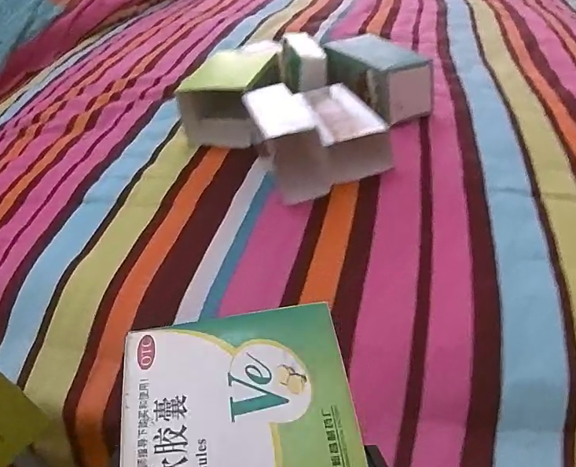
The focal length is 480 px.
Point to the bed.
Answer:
[305,108]

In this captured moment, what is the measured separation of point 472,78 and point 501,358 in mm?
318

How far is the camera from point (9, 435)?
14.7 cm

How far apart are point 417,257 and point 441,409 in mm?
85

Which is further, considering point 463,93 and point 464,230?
point 463,93

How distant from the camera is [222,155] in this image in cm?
35.2

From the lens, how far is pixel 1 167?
0.413m

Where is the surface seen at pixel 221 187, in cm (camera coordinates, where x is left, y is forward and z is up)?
(4.3, 31.5, 3.1)

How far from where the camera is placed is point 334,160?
291 millimetres

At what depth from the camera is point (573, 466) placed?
0.156m

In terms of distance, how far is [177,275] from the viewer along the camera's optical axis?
25.3 cm

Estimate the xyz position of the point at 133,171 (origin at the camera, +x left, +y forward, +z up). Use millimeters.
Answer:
(115, 350, 50)

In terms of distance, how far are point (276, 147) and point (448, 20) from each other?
1.488ft

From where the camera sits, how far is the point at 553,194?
0.279m

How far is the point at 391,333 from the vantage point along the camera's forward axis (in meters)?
0.209

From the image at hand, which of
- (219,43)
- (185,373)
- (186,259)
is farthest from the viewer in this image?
(219,43)

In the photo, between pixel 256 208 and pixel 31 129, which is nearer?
pixel 256 208

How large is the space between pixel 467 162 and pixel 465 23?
0.374m
